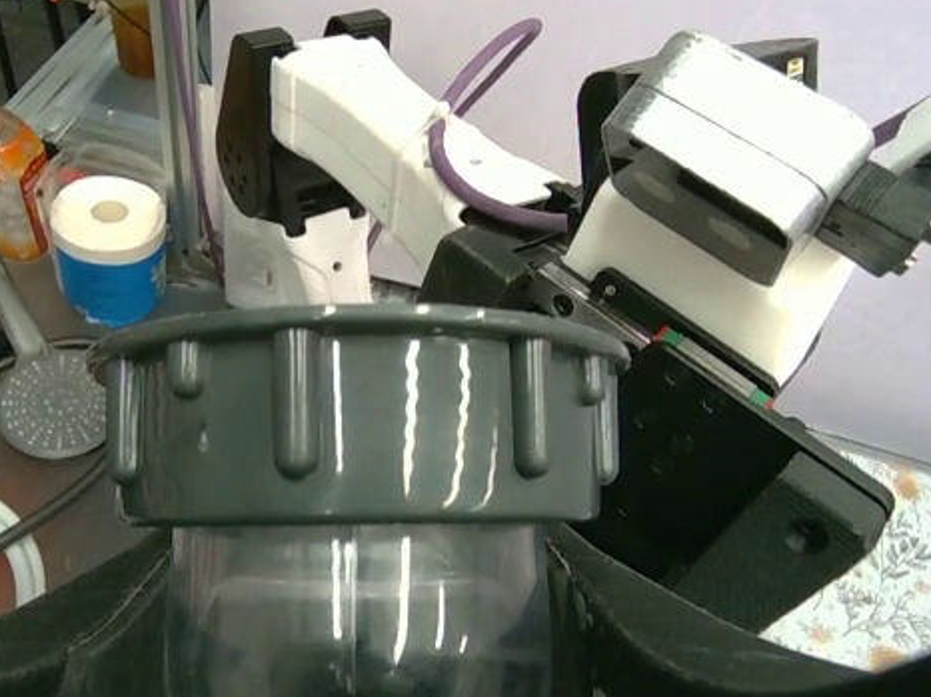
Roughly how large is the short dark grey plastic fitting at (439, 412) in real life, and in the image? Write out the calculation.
True size ~ 6.8 cm
Endpoints: (109, 418), (617, 410)
Apparent size = sqrt((617 - 109)**2 + (418 - 410)**2) = 508 px
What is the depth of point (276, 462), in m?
0.091
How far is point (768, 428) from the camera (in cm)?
16.8
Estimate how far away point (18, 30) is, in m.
1.844
